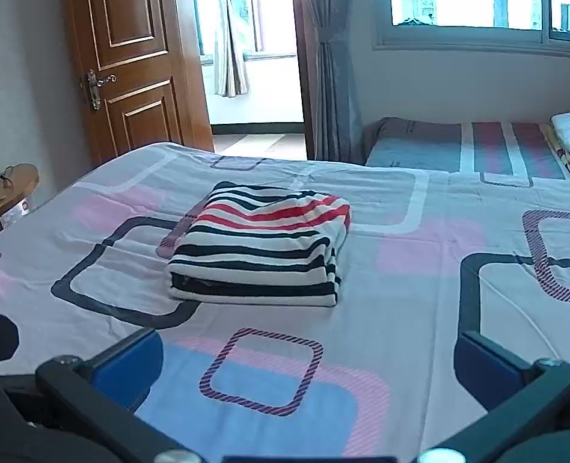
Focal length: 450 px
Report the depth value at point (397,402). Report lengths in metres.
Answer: 0.41 meters.
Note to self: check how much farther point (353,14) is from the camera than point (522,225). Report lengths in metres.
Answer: 1.39 meters.
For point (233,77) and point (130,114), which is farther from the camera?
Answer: Point (233,77).
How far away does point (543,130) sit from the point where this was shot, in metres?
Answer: 1.87 meters.
